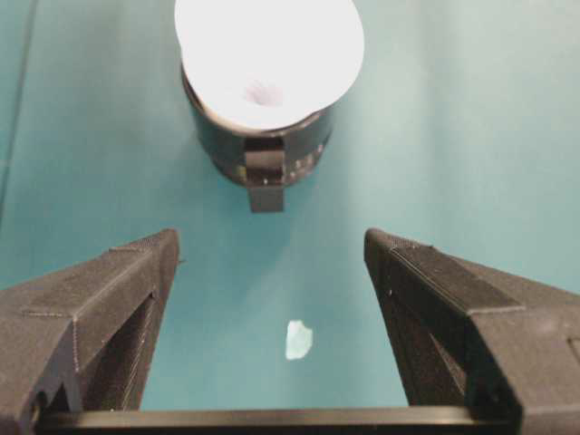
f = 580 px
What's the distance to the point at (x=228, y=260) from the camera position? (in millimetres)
283
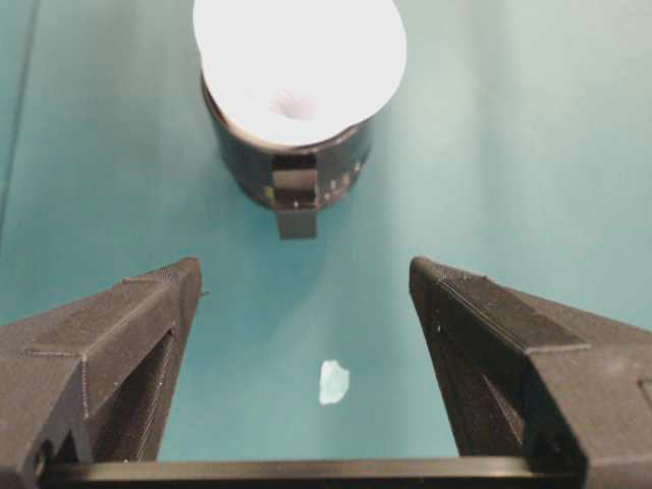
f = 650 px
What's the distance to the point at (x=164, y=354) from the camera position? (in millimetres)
139
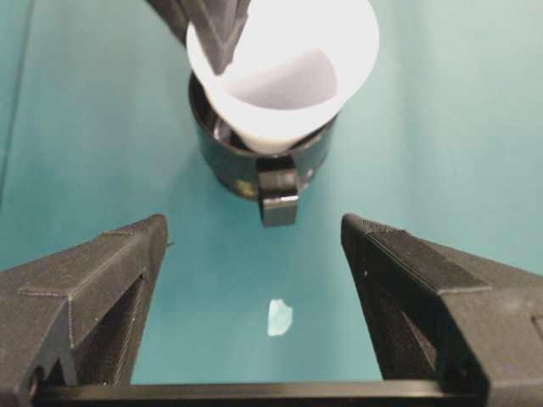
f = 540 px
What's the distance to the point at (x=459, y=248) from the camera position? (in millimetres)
280
